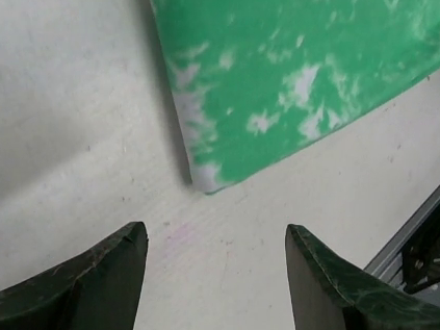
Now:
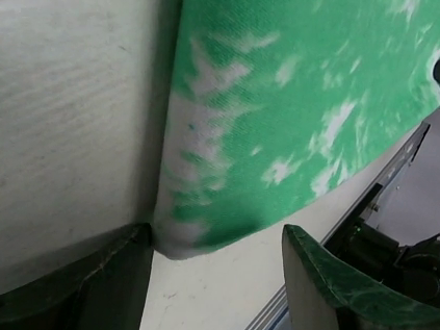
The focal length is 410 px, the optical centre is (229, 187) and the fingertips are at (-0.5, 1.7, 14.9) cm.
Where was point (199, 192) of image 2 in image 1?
[203, 143]
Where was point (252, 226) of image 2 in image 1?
[256, 164]
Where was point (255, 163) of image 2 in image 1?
[233, 119]
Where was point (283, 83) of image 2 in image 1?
[228, 67]
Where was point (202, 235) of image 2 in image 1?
[217, 173]
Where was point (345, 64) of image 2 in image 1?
[287, 42]
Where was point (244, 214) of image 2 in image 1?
[245, 156]
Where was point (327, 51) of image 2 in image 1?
[258, 40]
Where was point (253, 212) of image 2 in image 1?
[251, 154]
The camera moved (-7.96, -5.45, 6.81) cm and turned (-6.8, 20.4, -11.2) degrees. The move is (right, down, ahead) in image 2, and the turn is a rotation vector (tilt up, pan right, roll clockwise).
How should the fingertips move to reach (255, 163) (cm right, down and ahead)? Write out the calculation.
In image 1: (233, 119)
Lens distortion: small
Without the rotation = (233, 119) rotated by (6.8, -20.4, 11.2) degrees = (100, 49)
Parallax in x = 100 - 255 = -155 px
Pixels from centre = 100 - 229 = -129 px
Depth = (focal length * move right - pixels from centre * move ahead) / parallax = (410 * (-7.96) - (-129) * 6.81) / (-155) = (-3263.6 - (-878.49)) / (-155) = -2385.11 / (-155) = 15.4 cm
Right of the camera = (x - centre x) * depth / focal length = (255 - 229) * 15.4 / 410 = 1.0 cm
Down from the camera = (y - centre y) * depth / focal length = (163 - 187) * 15.4 / 410 = -0.9 cm
Offset = (right, down, depth) - fingertips = (1.0, -0.9, 15.4) - (-0.5, 1.7, 14.9) = (1.5, -2.6, 0.5) cm
Between the fingers? no
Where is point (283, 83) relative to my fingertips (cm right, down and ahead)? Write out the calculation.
In image 1: (228, 67)
Lens distortion: small
Without the rotation = (228, 67) rotated by (6.8, -20.4, 11.2) degrees = (105, -10)
Parallax in x = 105 - 283 = -178 px
Pixels from centre = 105 - 229 = -124 px
Depth = (focal length * move right - pixels from centre * move ahead) / parallax = (410 * (-7.96) - (-124) * 6.81) / (-178) = (-3263.6 - (-844.44)) / (-178) = -2419.16 / (-178) = 13.6 cm
Right of the camera = (x - centre x) * depth / focal length = (283 - 229) * 13.6 / 410 = 1.8 cm
Down from the camera = (y - centre y) * depth / focal length = (83 - 187) * 13.6 / 410 = -3.4 cm
Offset = (right, down, depth) - fingertips = (1.8, -3.4, 13.6) - (-0.5, 1.7, 14.9) = (2.3, -5.1, -1.3) cm
Between the fingers? no
